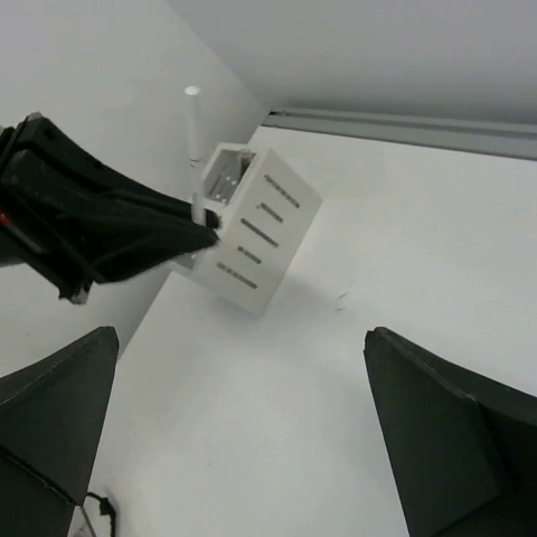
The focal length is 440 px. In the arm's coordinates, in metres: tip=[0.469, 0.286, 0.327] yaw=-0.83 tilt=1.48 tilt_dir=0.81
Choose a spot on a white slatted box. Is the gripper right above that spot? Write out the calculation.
White slatted box: at (257, 241)
Spot straight below the gripper: (495, 470)
Offset right in the image ~ -0.181 m
Offset up in the image ~ 0.288 m
Image right, in the arm's axes = (cos(yaw), sin(yaw)) = (cos(-0.83), sin(-0.83)) = (0.675, -0.738)
Image up, in the arm's axes = (-sin(yaw), cos(yaw)) = (0.738, 0.675)
Move = offset right * image right + offset up * image up = -0.181 * (0.675, -0.738) + 0.288 * (0.738, 0.675) = (0.090, 0.328) m
Goal = tip + move = (0.469, 0.286) + (0.090, 0.328) = (0.559, 0.614) m
Distance to move = sqrt(0.090**2 + 0.328**2) = 0.340 m
Lined up (within 0.02 m)? 0.340 >= 0.02, so no
